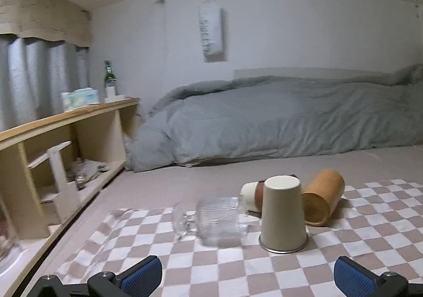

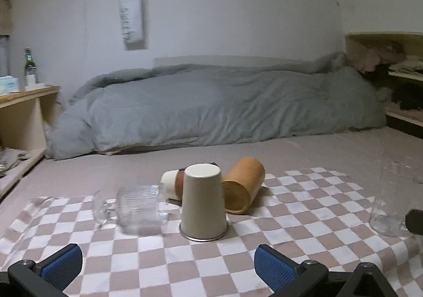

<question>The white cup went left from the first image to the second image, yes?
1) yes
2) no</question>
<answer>1</answer>
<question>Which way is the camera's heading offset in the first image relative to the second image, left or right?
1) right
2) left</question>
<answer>2</answer>
